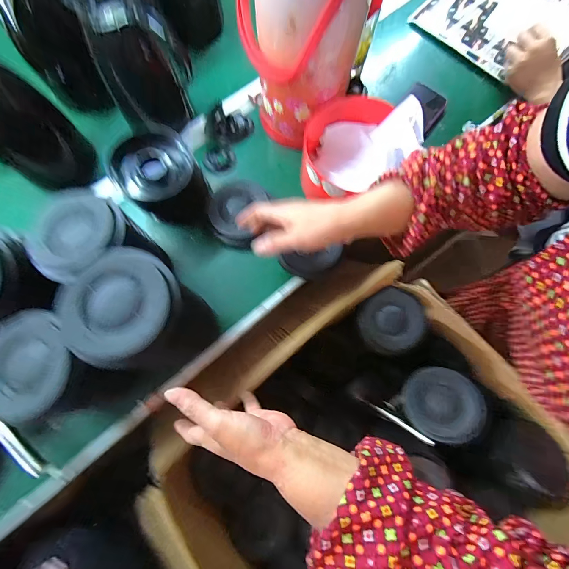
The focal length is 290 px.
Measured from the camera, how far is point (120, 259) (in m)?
0.314

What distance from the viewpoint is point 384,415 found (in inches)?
23.27

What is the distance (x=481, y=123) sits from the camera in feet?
1.938

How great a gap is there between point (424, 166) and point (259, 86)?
42.3 cm

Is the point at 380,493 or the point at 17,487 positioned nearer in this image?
the point at 380,493

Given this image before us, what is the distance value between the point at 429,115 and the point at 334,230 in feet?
1.482

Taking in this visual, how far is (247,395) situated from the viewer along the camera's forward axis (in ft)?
1.289

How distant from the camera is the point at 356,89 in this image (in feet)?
1.971

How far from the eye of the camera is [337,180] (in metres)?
0.505

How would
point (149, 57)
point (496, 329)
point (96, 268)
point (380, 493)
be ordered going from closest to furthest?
1. point (380, 493)
2. point (96, 268)
3. point (149, 57)
4. point (496, 329)

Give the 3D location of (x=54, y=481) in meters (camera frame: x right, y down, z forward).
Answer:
(-0.342, 0.294, 0.428)

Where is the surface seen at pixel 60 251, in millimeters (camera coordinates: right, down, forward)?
(-281, -41, 361)

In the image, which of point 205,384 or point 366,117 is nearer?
point 366,117

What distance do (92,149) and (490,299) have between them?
827mm

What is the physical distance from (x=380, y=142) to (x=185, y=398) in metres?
0.481

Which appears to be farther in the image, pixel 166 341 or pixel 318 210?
pixel 166 341

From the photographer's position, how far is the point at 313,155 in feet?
1.786

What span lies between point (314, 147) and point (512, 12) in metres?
0.593

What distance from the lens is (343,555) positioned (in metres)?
0.223

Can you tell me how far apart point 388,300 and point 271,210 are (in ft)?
1.041

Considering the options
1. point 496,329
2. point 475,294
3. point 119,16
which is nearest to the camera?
point 119,16

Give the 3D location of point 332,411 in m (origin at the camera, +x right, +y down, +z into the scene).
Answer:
(0.099, 0.265, 0.600)

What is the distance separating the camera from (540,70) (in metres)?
0.532
